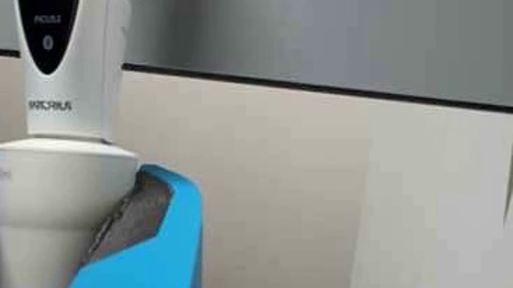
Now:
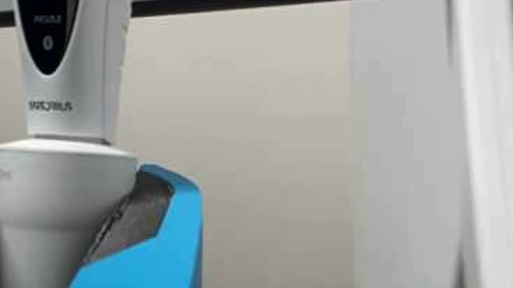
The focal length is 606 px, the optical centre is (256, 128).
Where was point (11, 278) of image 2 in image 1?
moved
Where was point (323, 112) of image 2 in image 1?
[341, 103]
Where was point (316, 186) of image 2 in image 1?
[321, 178]
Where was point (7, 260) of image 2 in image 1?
moved
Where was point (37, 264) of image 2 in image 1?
moved
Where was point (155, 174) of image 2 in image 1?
on the gripper
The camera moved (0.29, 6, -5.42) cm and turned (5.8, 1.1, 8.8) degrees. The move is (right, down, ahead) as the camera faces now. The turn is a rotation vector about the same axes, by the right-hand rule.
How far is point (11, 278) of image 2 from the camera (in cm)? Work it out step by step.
Match in image 1: it moved, so can't triangulate
Depth ≈ 11.4 cm
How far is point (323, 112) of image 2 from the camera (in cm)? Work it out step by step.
Match in image 1: (341, 103)
Lens distortion: small
Without the rotation = (341, 103) rotated by (-5.8, -1.1, -8.8) degrees = (329, 152)
Parallax in y = 152 - 112 = 40 px
Pixels from centre = 152 - 128 = 24 px
Depth = (focal length · move down - pixels from centre · move ahead) / parallax = (606 · 6 - 24 · (-5.42)) / 40 = (3636 - (-130.08)) / 40 = 3766.08 / 40 = 94.2 cm
